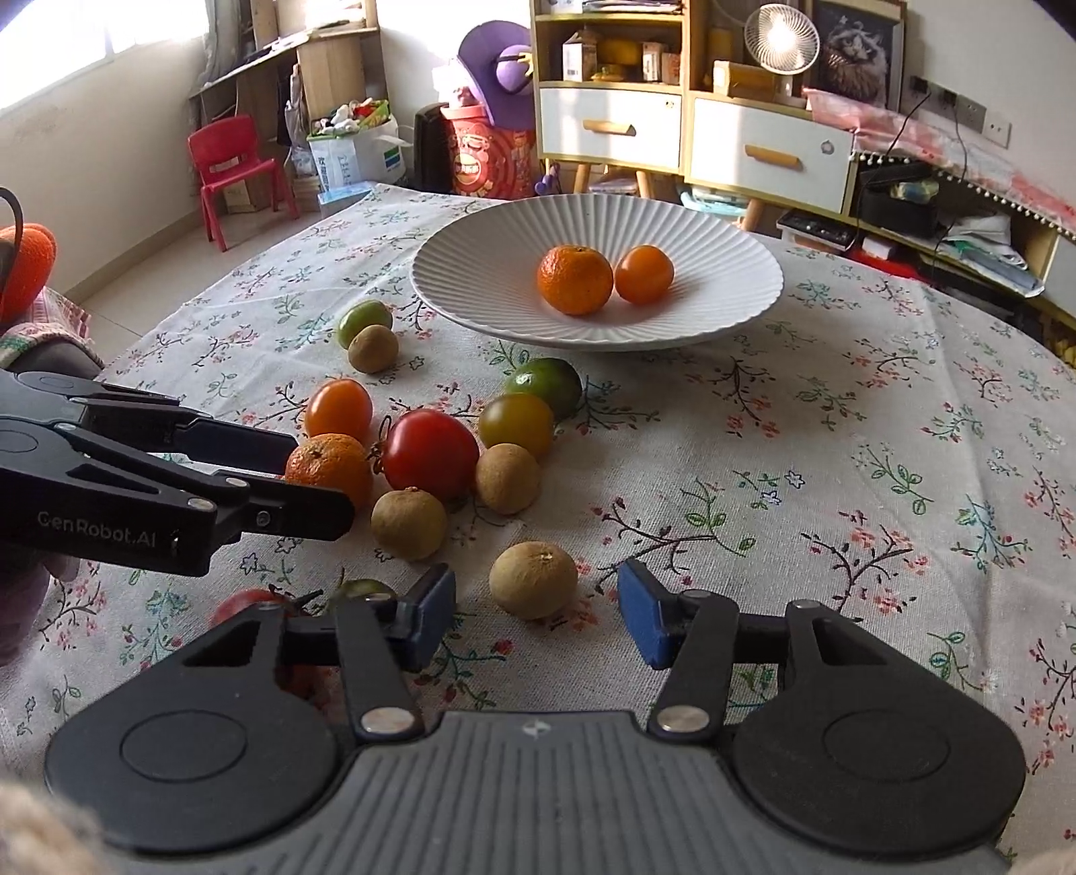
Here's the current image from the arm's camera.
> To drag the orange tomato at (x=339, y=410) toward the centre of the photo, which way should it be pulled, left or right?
right
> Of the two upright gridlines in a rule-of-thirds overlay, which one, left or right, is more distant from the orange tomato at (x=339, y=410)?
right
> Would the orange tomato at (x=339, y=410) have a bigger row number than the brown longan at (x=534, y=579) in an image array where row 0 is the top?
no
